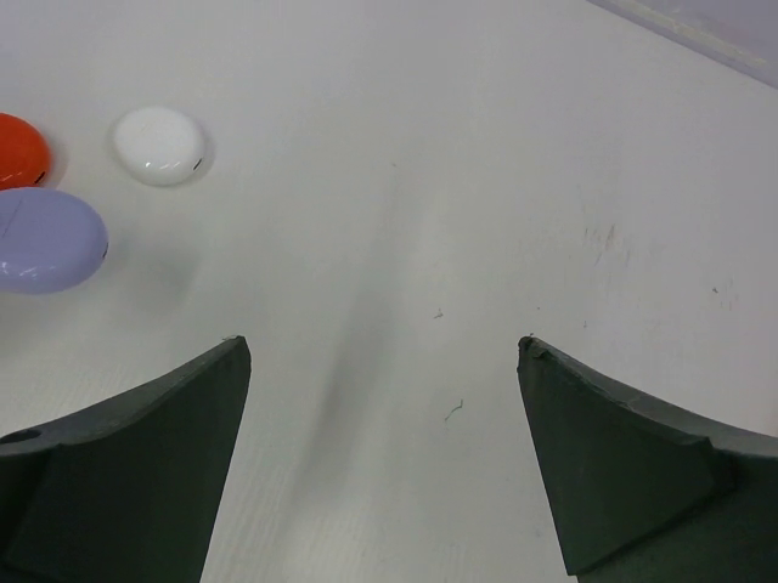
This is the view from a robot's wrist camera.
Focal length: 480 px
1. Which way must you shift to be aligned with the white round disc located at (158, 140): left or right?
Left, as far as I can tell.
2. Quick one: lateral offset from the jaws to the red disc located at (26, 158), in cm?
Estimate: 19.0 centimeters to the left.
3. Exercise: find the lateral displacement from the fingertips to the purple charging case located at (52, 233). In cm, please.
Roughly 12.8 centimeters to the left.
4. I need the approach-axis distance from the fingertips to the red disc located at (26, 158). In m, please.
0.132 meters from the fingertips.
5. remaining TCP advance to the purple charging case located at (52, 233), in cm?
5.2 centimeters ahead.
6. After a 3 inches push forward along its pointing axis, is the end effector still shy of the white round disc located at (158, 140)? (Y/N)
Y.
